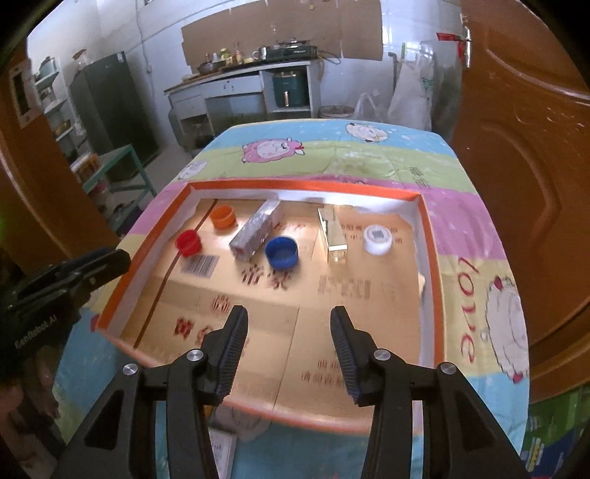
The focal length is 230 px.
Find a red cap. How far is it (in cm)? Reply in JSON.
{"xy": [188, 242], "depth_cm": 24.2}
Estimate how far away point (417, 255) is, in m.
0.200
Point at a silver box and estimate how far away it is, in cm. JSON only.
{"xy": [257, 231], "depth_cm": 22.3}
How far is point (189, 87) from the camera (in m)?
1.292
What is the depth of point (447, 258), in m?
0.201
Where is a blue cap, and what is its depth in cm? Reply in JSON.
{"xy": [281, 252], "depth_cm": 21.7}
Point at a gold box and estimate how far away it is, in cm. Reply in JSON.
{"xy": [333, 236], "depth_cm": 20.6}
